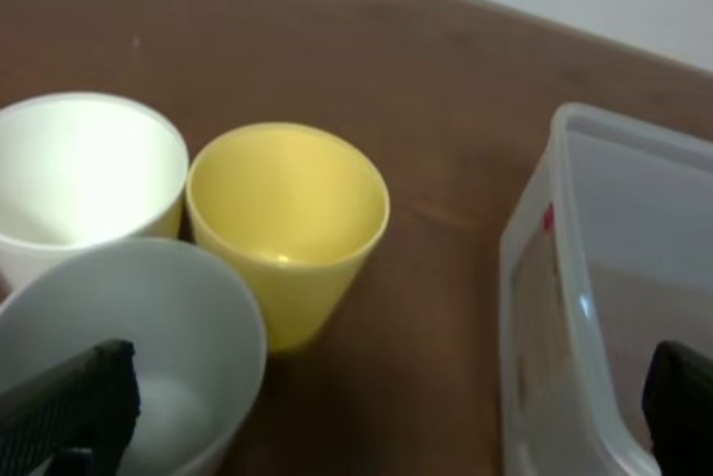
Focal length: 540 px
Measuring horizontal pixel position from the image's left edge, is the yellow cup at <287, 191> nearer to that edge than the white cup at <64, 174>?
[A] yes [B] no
B
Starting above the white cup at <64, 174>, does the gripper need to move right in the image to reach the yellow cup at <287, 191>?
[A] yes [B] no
A
